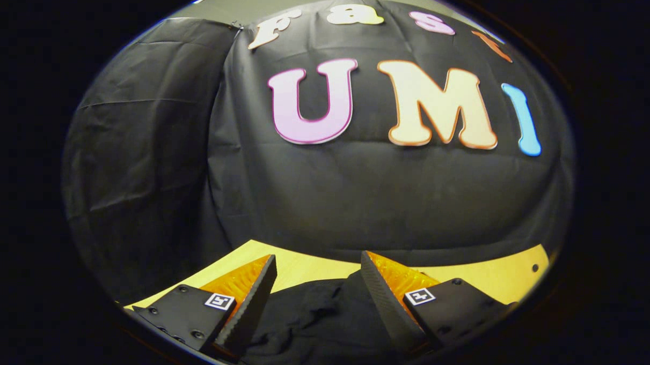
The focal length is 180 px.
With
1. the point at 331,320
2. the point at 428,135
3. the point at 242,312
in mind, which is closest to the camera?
the point at 242,312

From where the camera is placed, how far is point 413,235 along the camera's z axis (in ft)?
1.541

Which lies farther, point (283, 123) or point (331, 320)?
point (283, 123)

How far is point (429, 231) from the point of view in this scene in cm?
45.1

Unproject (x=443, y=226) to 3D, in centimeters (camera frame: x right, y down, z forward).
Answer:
(36.4, 14.2, 43.5)

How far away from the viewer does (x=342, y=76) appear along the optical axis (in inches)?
18.16

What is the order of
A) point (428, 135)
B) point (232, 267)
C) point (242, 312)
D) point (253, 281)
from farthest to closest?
point (428, 135)
point (232, 267)
point (253, 281)
point (242, 312)

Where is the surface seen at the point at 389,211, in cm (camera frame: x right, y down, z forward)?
(18.8, 9.0, 47.9)

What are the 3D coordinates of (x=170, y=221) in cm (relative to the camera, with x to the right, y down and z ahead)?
(-67.8, 17.7, 54.0)

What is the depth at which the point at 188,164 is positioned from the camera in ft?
2.051

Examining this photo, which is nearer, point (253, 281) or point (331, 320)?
point (253, 281)

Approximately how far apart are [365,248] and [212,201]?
76.4 centimetres

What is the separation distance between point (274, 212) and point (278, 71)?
630 mm

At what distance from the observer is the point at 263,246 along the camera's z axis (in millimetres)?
470

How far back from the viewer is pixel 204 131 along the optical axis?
0.682 meters

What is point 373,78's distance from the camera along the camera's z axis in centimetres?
43.7

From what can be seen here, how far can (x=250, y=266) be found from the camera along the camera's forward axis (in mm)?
110

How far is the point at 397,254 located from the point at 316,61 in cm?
78.6

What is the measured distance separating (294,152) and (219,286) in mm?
519

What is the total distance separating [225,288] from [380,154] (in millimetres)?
470

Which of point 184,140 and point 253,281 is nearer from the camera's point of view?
point 253,281

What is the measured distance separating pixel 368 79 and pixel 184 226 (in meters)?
1.004

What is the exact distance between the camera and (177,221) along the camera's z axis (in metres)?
0.579
